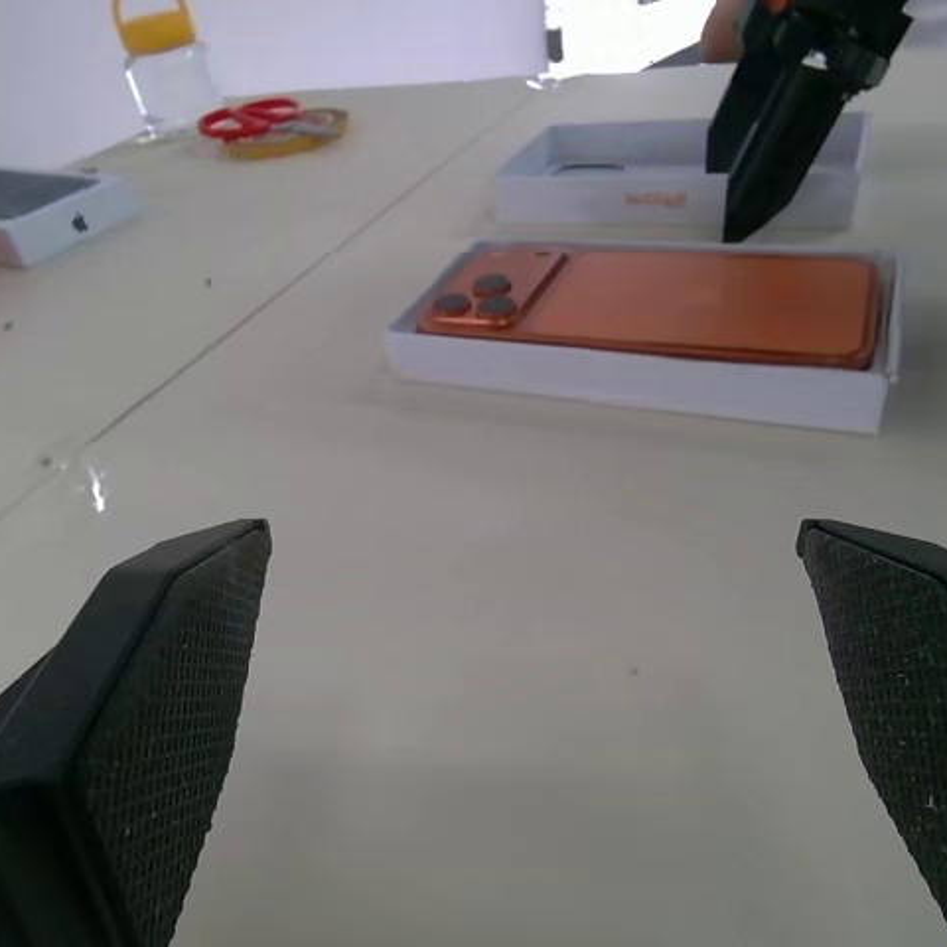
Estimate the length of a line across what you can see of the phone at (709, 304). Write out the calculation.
Physical size ≈ 15.9 cm
Endpoints: (438, 288), (878, 314)
Size in pixels = √((878 - 438)² + (314 - 288)²) = 441 px
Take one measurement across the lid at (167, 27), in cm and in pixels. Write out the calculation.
Physical size ≈ 6.3 cm
Endpoints: (119, 27), (194, 27)
Size in pixels = 194 - 119 = 75 px
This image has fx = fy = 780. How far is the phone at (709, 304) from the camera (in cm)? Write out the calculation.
Depth = focal length · physical size / size in pixels = 780 · 15.9 / 441 = 28.1 cm
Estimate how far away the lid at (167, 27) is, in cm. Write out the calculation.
Depth = focal length · physical size / size in pixels = 780 · 6.3 / 75 = 65.5 cm
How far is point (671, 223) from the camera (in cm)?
38.0
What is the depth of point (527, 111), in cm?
59.9
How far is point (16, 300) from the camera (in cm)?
45.3
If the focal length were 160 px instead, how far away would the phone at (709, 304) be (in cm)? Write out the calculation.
Depth = focal length · physical size / size in pixels = 160 · 15.9 / 441 = 5.8 cm
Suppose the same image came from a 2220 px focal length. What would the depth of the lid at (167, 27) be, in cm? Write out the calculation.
Depth = focal length · physical size / size in pixels = 2220 · 6.3 / 75 = 186.5 cm
